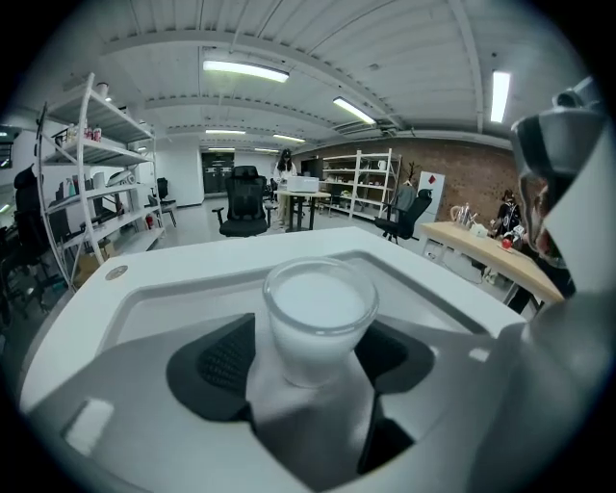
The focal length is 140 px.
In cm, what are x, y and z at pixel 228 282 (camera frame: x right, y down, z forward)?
(-7.3, 3.5, 12.3)

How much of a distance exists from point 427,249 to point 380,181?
1.82 meters

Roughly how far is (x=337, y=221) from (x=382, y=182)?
1.39 meters

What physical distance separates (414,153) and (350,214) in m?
1.84

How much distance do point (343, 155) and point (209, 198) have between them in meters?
4.46

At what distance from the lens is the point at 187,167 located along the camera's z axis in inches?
124.38

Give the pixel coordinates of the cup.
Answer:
(318, 319)

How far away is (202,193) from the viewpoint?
12.923 feet

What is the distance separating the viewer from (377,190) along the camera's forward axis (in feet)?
9.72

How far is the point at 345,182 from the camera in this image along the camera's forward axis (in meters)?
3.26

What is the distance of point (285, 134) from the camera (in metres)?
3.65

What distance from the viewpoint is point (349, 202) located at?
134.68 inches

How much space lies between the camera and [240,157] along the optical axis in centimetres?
411.1

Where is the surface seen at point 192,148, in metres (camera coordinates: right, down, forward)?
(-3.297, -2.768, 3.039)

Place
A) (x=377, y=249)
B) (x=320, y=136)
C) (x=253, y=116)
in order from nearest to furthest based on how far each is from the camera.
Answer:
(x=377, y=249) → (x=253, y=116) → (x=320, y=136)

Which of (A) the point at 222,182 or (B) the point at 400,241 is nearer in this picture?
(B) the point at 400,241

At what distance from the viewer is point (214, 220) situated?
241.0 cm

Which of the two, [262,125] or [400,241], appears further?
[262,125]
